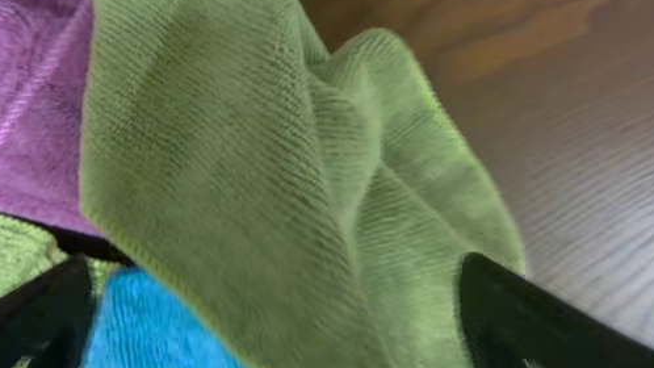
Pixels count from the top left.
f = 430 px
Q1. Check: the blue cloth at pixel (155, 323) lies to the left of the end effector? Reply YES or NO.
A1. YES

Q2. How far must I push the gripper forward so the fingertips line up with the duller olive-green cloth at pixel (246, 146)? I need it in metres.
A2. 0.026 metres

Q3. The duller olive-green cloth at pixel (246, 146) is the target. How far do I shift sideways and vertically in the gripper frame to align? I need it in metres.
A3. left 0.006 metres, then up 0.022 metres

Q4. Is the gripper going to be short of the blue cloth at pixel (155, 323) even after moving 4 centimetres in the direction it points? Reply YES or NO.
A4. NO

